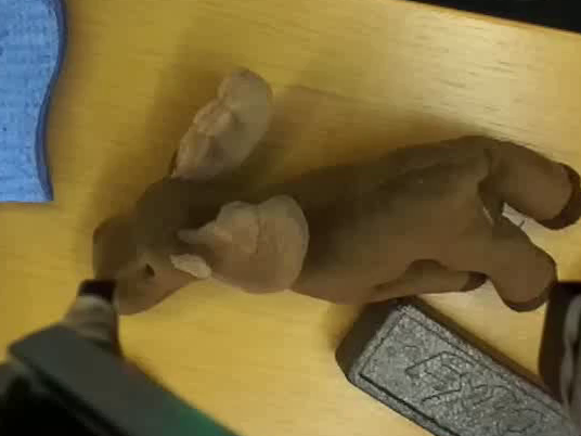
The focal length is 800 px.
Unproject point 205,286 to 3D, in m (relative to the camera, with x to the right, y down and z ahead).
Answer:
(-0.044, 0.036, 0.410)

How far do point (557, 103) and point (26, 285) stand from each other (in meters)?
0.279

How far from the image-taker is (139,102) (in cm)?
38.2

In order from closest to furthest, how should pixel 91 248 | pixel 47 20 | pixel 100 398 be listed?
1. pixel 100 398
2. pixel 47 20
3. pixel 91 248

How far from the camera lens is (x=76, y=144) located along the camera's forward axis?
1.260 ft

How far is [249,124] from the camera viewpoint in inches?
13.96

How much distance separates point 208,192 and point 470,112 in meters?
0.135

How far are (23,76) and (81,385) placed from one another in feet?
0.912

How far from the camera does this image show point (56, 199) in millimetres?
390

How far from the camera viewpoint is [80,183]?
39.0cm

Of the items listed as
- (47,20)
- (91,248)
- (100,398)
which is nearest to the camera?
(100,398)

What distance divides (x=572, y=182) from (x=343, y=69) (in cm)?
11.7

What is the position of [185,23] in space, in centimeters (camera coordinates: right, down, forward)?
(-5.0, -9.3, 37.5)

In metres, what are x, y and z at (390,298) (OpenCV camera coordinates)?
(0.047, 0.039, 0.397)

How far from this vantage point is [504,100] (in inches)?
15.81

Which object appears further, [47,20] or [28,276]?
[28,276]

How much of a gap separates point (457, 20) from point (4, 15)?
21.1 cm

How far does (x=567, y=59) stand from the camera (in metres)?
0.399

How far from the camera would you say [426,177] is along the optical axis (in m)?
0.345

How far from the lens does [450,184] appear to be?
0.341m

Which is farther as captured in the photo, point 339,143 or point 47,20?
point 339,143

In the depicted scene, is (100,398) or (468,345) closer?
(100,398)

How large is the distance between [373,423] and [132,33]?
0.793 feet
